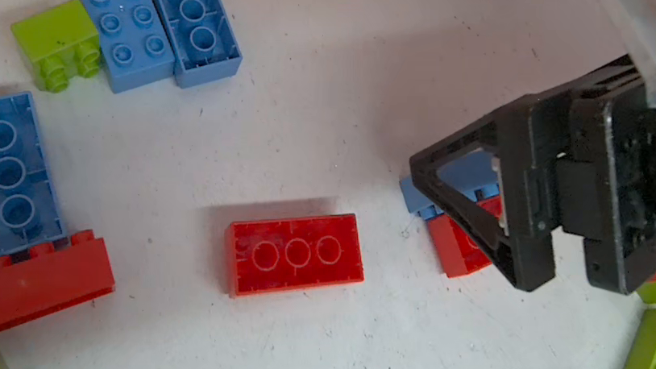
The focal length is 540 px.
Facing the lens head-on, would the small green brick at pixel (56, 36) be off to your right or left?
right
Pushing it away from the image centre, which direction does the small green brick at pixel (56, 36) go: right or left?
left
